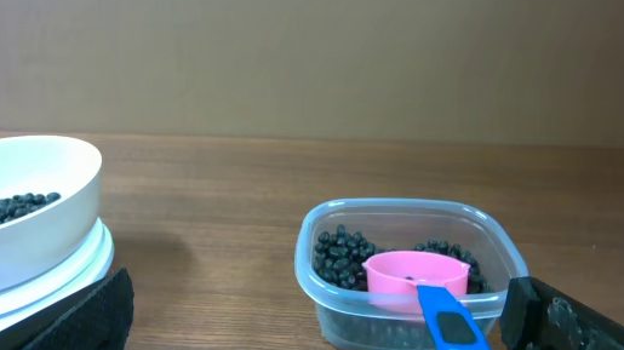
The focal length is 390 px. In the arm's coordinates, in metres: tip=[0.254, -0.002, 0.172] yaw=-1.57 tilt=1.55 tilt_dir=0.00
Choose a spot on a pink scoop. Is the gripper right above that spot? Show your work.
Pink scoop: at (396, 267)
Going straight down, the gripper lands: below the image
Error right in the image ≈ 0.062 m
Error up in the image ≈ 0.174 m
Image right, in the arm's axes = (cos(yaw), sin(yaw)) = (cos(-1.57), sin(-1.57)) = (0.001, -1.000)
Image up, in the arm's axes = (-sin(yaw), cos(yaw)) = (1.000, 0.001)
Move = error right × image right + error up × image up = 0.062 × (0.001, -1.000) + 0.174 × (1.000, 0.001) = (0.174, -0.062) m
Goal = tip + move = (0.254, -0.002) + (0.174, -0.062) = (0.428, -0.064) m
Length of the move = √(0.174² + (-0.062)²) = 0.185 m
Lined up (within 0.02 m)? 0.185 ≥ 0.02, so no
